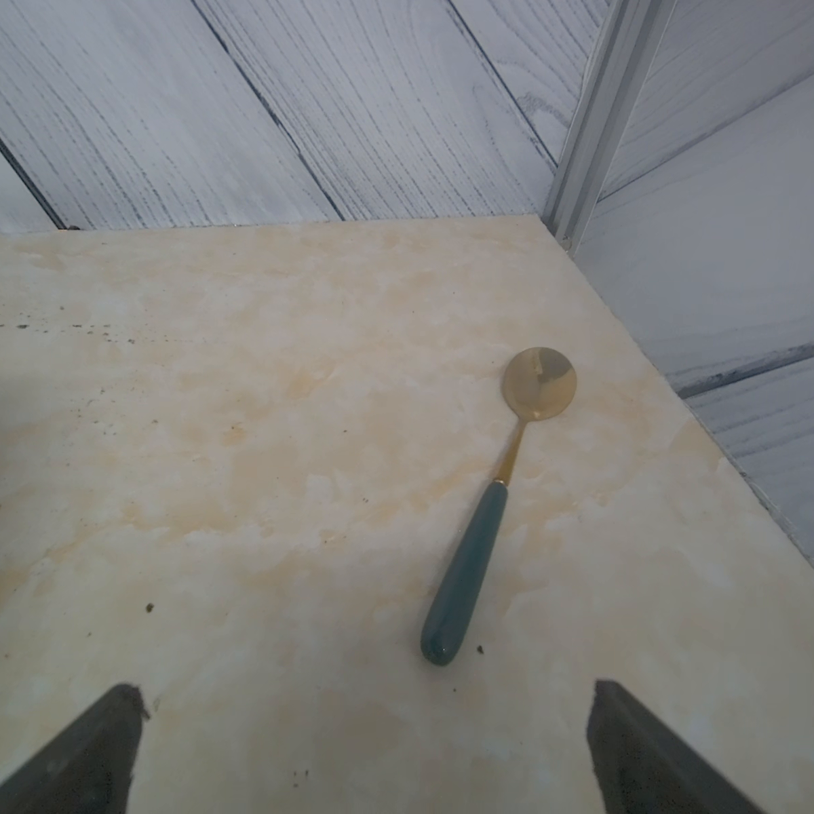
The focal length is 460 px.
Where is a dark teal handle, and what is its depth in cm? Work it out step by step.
Pixel: (460, 589)
Edge pixels: (433, 662), (496, 480)
Apparent size = √((496 - 433)² + (662 - 480)²) = 193 px
Physical size ≈ 8.3 cm
Distance = focal length × physical size / apparent size = 460 × 8.3 / 193 = 19.8 cm
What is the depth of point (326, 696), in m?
0.168
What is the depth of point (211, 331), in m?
0.288
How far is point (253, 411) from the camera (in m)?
0.249
